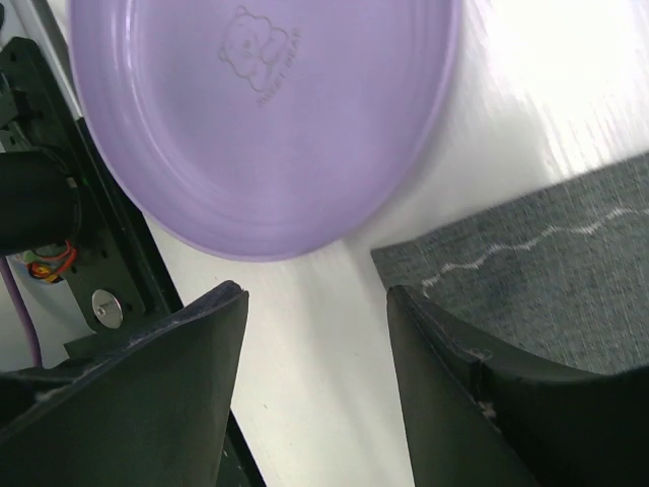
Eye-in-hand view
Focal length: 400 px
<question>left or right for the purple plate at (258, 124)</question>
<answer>I'm going with left.</answer>
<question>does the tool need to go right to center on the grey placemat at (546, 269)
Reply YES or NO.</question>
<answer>YES</answer>
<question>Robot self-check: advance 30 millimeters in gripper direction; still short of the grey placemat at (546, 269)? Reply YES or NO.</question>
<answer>NO</answer>
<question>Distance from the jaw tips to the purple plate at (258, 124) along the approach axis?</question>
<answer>9.5 centimeters from the fingertips.</answer>
